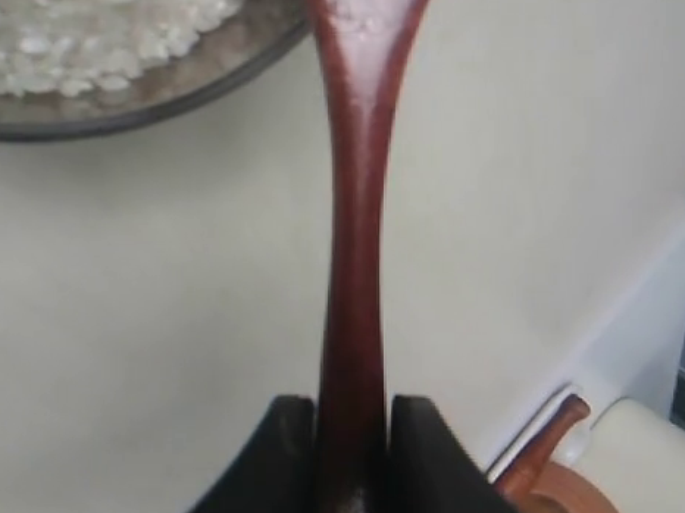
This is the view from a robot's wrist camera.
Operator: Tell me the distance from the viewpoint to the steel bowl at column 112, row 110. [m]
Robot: approx. 0.121 meters
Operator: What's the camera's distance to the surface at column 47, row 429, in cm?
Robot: approx. 23.9 centimeters
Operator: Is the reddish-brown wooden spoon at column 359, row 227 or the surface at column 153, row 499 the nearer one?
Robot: the reddish-brown wooden spoon at column 359, row 227
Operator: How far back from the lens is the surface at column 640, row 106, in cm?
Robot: approx. 43.5 centimeters
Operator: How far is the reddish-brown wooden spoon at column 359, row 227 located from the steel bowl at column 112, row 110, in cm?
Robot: approx. 4.8 centimeters
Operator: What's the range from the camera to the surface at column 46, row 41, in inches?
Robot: approx. 4.5 inches
